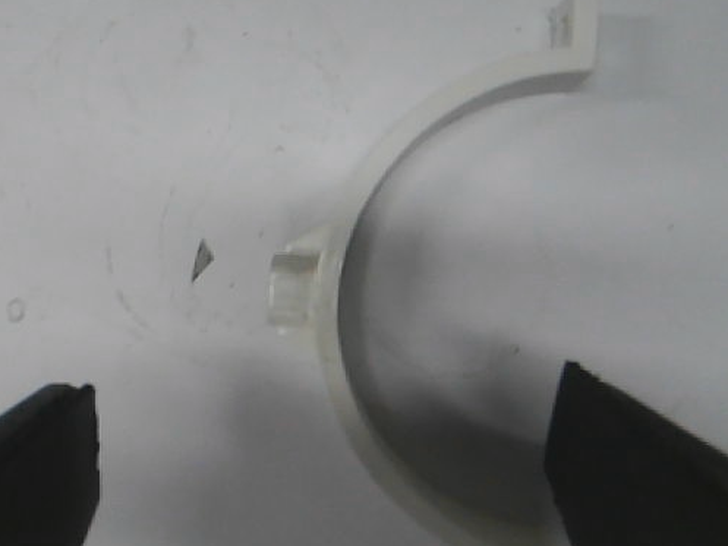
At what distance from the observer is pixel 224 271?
0.605 feet

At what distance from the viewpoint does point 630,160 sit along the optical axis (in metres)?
0.186

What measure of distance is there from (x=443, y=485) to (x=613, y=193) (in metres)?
0.085

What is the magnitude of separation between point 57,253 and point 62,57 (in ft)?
0.170

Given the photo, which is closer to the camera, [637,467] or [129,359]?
[637,467]

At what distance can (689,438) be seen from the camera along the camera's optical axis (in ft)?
0.301

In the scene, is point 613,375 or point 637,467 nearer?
point 637,467

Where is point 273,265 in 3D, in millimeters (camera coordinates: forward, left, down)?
(185, 24, -2)

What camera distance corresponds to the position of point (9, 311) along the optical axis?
0.184m

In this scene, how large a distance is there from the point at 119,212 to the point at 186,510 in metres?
0.079

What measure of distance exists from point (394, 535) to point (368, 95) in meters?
0.112

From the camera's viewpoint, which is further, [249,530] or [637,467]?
[249,530]

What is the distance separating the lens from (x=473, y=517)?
18.1 centimetres

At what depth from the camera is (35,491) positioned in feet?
0.293

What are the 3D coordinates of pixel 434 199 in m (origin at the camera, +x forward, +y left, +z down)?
(0.186, -0.018, -0.019)

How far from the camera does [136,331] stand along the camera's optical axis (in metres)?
0.184

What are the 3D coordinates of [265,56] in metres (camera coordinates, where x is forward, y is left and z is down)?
(0.186, 0.026, -0.057)

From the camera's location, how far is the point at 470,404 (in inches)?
7.28

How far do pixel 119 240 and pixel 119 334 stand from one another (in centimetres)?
2.4

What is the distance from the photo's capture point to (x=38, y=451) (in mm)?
90
